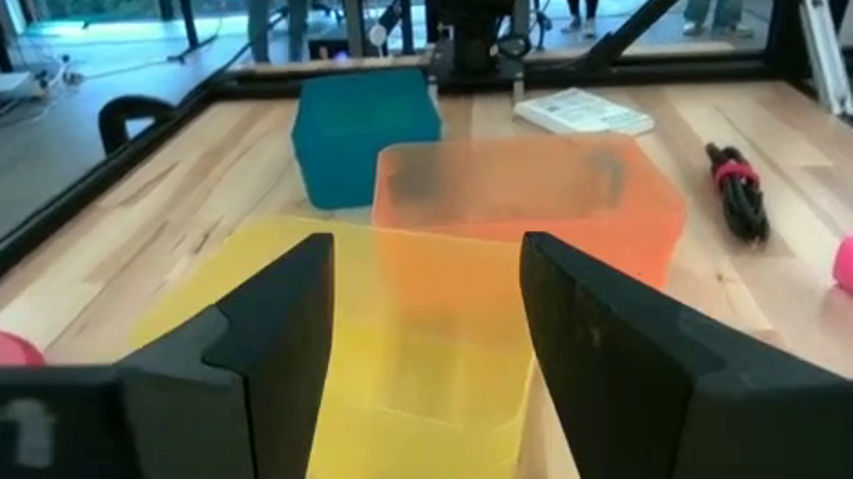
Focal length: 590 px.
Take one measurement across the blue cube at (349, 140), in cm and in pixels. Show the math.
Actual span ≈ 12.2 cm
Opposite edges: (293, 149), (439, 128)
Span in the image = √((439 − 293)² + (149 − 128)²) = 148 px
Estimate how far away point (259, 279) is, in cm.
8.4
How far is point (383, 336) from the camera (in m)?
0.348
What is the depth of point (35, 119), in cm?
343.6
